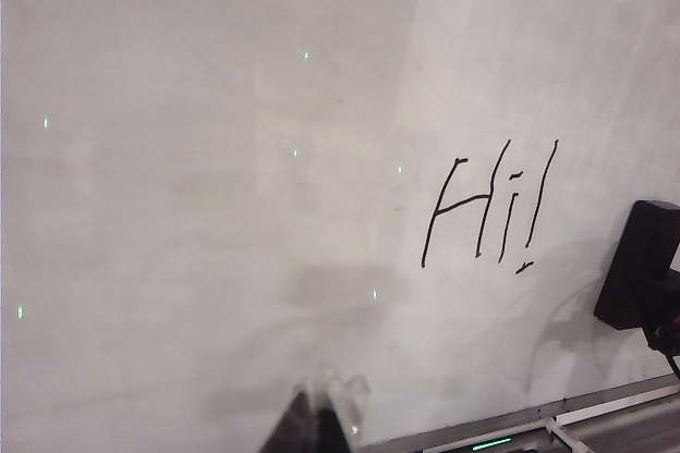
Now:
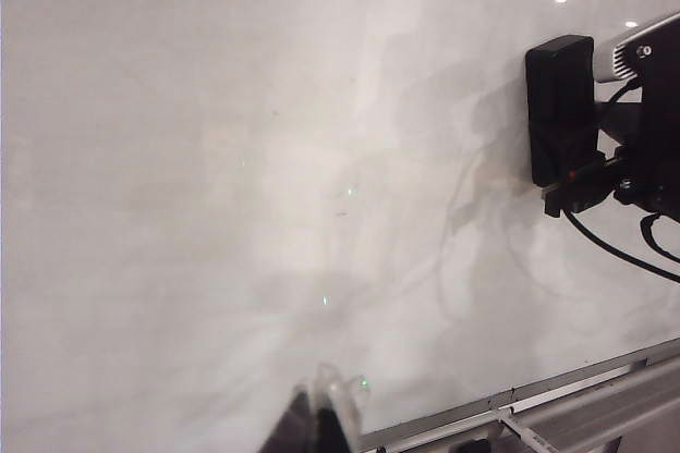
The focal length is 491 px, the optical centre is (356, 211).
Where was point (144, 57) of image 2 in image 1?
[209, 39]
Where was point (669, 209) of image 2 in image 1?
moved
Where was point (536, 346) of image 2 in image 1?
[592, 357]
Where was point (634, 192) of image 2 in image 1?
moved
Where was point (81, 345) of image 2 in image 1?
[135, 329]
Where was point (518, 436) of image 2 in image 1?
[569, 449]
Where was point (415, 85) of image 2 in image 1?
[483, 75]
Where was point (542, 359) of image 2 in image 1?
[597, 371]
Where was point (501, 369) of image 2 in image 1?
[554, 378]
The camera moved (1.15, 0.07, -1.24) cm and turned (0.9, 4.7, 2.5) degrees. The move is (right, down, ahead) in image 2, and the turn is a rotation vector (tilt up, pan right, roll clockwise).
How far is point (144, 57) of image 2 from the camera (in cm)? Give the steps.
Match in image 1: (209, 39)
Lens distortion: small
Corrected for the turn = (209, 39) rotated by (-0.9, -4.7, -2.5) degrees = (157, 50)
Disparity in x = 157 − 144 = 13 px
Pixels from centre = 157 − 356 = -199 px
Depth = (focal length × move right − pixels from centre × move ahead) ÷ disparity = (491 × 1.15 − (-199) × (-1.24)) ÷ 13 = (564.65 − 246.76) ÷ 13 = 317.89 ÷ 13 = 24.5 cm
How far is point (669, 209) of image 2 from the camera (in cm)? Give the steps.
Match in image 1: it moved, so can't triangulate
Estimated depth ≈ 31.8 cm
